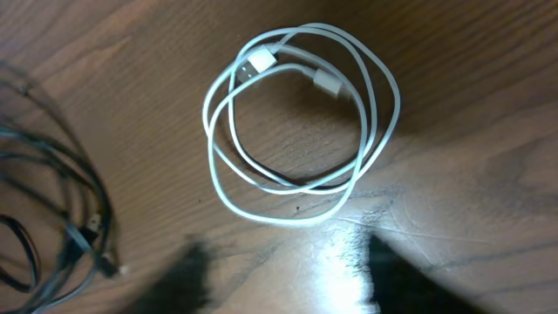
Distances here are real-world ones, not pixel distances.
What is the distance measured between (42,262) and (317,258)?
0.876ft

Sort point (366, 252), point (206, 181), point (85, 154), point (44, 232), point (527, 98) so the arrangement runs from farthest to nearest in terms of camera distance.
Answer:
point (44, 232), point (85, 154), point (206, 181), point (366, 252), point (527, 98)

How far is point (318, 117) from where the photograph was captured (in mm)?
173

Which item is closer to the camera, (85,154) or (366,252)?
(366,252)

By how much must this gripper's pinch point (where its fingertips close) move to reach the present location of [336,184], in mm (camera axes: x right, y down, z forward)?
(38, -17, 80)

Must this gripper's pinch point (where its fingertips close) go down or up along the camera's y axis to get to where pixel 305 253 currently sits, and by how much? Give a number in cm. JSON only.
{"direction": "down", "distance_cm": 3.0}

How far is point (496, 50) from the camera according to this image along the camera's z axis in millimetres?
142

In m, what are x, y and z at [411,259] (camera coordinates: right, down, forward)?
(0.081, 0.062, 0.168)

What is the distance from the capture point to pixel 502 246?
6.03 inches

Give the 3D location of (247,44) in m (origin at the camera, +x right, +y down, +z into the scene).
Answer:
(-0.019, -0.070, 0.178)

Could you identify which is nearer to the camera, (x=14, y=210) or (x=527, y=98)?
(x=527, y=98)

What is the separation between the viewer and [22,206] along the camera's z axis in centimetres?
26.5

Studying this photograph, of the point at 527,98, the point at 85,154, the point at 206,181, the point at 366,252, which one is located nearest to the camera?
the point at 527,98

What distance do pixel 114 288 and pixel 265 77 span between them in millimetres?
223

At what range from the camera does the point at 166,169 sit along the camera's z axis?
0.211 metres

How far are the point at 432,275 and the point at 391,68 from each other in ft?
0.404

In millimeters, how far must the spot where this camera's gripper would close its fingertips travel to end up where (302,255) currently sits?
101

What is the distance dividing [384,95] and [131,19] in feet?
0.599

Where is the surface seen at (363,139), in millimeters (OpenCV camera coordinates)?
(51, -9, 166)

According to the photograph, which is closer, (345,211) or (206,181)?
(345,211)

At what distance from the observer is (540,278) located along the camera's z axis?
150 mm

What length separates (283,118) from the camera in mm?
179

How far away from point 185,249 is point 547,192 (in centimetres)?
22.7

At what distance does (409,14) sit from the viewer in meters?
0.151

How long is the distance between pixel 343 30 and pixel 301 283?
0.534 ft

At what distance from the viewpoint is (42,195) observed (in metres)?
0.255

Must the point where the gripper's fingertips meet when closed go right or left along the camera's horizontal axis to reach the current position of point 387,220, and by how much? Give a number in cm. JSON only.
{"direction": "right", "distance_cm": 6.7}
